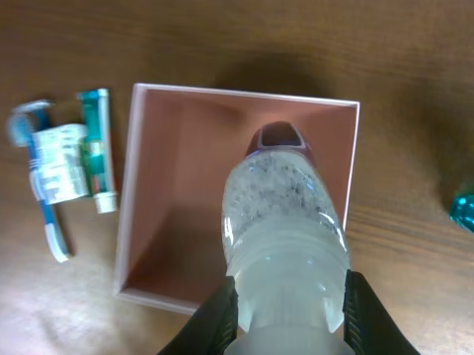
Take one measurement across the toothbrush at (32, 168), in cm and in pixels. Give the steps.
Real size ≈ 20.0 cm
Edge pixels: (14, 113), (64, 261)
Apparent size = √((64 - 14)² + (261 - 113)²) = 156 px
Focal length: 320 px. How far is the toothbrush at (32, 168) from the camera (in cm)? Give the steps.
Distance = focal length × real size / apparent size = 320 × 20.0 / 156 = 41.0 cm
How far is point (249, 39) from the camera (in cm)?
35.9
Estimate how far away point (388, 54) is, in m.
0.34
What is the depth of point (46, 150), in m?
0.37
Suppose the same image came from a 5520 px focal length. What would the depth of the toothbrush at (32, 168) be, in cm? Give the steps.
Distance = focal length × real size / apparent size = 5520 × 20.0 / 156 = 707.7 cm
